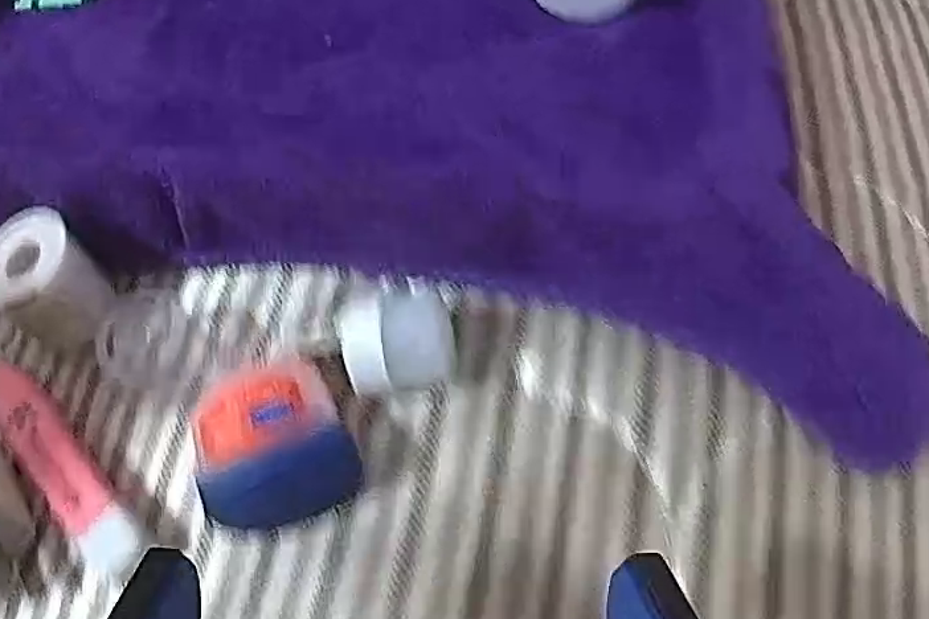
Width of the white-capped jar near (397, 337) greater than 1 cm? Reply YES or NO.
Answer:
YES
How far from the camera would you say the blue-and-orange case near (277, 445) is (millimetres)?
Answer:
171 mm
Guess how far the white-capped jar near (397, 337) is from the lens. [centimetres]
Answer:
17.9 cm
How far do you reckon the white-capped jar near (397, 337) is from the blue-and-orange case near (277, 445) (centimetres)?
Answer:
3.5 cm
